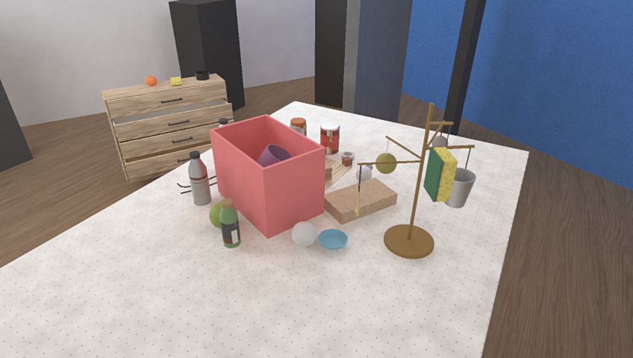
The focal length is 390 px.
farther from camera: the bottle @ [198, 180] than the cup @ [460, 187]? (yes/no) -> Yes.
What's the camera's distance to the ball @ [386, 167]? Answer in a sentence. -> I'd estimate 40.0 in.
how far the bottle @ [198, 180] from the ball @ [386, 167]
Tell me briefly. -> Looks like 21.7 in.
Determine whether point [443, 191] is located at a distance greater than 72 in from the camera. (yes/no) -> No.
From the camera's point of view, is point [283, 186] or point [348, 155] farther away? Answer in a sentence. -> The farther one is point [348, 155].
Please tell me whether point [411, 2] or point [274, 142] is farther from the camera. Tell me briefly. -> Point [411, 2].
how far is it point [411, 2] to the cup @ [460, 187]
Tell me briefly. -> Roughly 76.0 in in a straight line.
